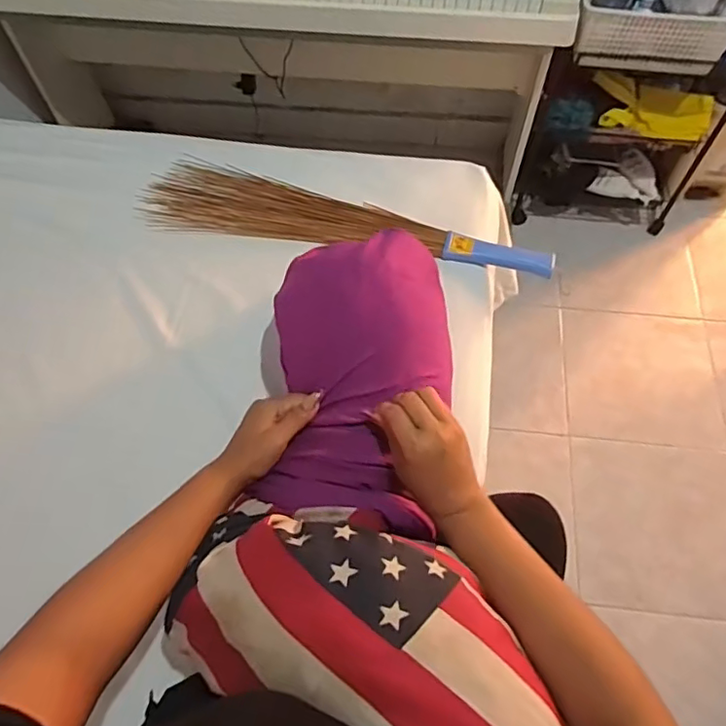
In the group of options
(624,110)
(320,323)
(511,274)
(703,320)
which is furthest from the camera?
(703,320)

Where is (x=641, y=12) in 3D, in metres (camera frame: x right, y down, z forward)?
(0.622, -0.782, 1.245)

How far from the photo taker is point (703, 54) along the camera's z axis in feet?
4.11

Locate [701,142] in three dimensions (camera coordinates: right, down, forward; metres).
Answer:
(0.891, -0.581, 1.471)

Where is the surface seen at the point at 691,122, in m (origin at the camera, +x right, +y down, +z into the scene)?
(0.862, -0.632, 1.465)

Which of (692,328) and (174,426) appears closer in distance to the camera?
(174,426)

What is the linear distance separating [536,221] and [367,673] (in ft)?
5.50

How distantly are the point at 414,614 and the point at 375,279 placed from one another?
0.34 metres

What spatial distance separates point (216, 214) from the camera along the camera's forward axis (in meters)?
0.90

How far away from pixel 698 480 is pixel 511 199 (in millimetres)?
951

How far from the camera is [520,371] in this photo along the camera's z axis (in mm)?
1522

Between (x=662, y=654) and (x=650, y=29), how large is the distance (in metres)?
1.37

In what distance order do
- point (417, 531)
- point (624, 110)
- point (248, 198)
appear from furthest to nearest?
point (624, 110), point (248, 198), point (417, 531)

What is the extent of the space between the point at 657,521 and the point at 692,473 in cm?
15.3

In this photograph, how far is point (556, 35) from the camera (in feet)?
3.86

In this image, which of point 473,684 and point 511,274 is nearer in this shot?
point 473,684

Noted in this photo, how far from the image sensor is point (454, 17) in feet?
3.66

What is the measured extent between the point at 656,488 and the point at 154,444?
3.963ft

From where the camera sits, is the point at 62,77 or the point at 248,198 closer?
the point at 248,198

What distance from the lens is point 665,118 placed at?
1503mm

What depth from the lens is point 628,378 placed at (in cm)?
153.7

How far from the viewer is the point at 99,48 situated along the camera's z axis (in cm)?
155.8

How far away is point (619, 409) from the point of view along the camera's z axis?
1485 mm
